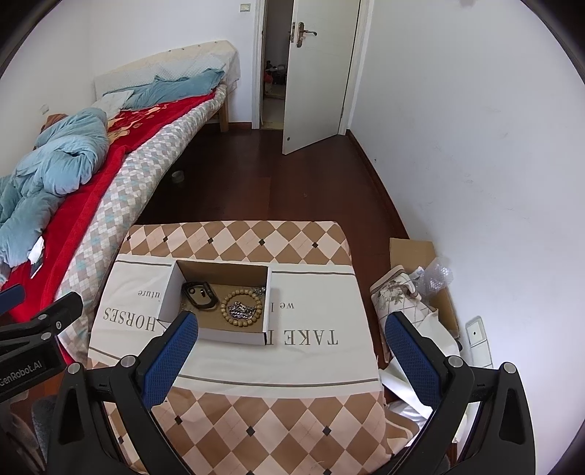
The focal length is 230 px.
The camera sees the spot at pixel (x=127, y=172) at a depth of 0.63 m.
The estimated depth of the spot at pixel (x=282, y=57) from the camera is 3.31 m.
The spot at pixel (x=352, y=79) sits 1.56 m from the camera.
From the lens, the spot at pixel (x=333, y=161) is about 1.67 m away.
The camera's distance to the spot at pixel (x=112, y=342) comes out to 0.31 m.
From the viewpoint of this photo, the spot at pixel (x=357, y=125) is 1.78 m away.
